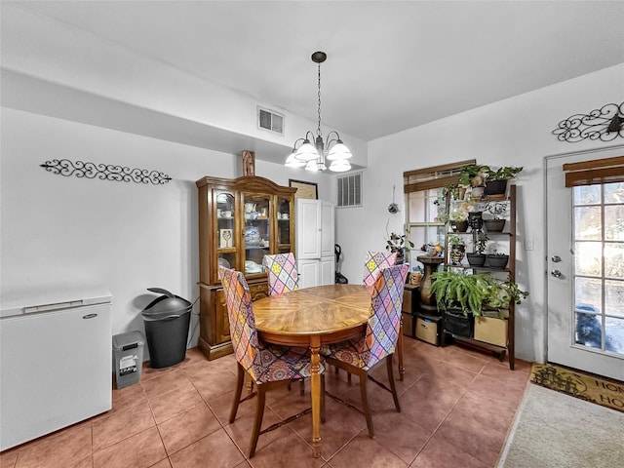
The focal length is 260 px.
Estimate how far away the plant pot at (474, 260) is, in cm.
283.6
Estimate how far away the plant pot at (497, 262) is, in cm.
272.1
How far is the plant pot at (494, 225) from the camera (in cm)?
275.2
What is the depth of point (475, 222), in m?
2.814
